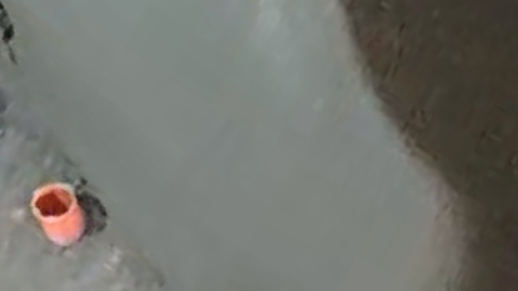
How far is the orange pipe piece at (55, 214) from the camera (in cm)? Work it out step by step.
Opposite edges: (58, 182), (59, 246)
True size ≈ 9.7 cm
Size in pixels = √((59 − 58)² + (246 − 182)²) = 64 px
Focal length ≈ 990 px
Distance from the camera = focal length × true size / size in pixels = 990 × 9.7 / 64 = 150.0 cm
